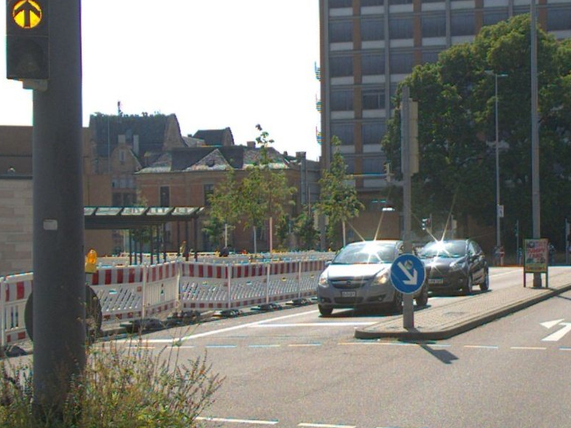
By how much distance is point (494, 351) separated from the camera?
15.5 meters

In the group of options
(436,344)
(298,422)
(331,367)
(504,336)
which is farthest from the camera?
(504,336)

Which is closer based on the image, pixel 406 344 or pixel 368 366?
pixel 368 366

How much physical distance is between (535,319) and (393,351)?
6487 millimetres

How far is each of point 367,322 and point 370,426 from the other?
11822mm

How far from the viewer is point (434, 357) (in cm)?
1493

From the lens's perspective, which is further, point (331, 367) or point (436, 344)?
point (436, 344)

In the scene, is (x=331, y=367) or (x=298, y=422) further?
(x=331, y=367)

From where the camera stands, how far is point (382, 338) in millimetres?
17810

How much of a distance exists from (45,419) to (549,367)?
301 inches

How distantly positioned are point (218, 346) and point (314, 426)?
811 centimetres

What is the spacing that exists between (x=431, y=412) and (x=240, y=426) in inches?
71.3

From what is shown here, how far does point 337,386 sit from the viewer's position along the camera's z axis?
12.1 meters

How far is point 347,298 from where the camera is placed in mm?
23590

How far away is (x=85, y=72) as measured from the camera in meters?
8.17

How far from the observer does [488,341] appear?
17168 millimetres

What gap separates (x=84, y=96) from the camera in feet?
25.8

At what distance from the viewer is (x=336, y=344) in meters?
16.9

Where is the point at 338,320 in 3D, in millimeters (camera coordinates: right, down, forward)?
(1003, 1918, 22179)

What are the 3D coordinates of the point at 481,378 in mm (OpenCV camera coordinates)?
(2150, 1731, 12813)

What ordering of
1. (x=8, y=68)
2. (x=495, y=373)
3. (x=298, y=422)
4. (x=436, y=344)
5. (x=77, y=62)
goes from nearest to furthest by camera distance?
(x=8, y=68)
(x=77, y=62)
(x=298, y=422)
(x=495, y=373)
(x=436, y=344)

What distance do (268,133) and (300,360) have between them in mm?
31525

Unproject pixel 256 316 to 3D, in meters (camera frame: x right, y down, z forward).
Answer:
(-0.61, 2.06, 24.82)
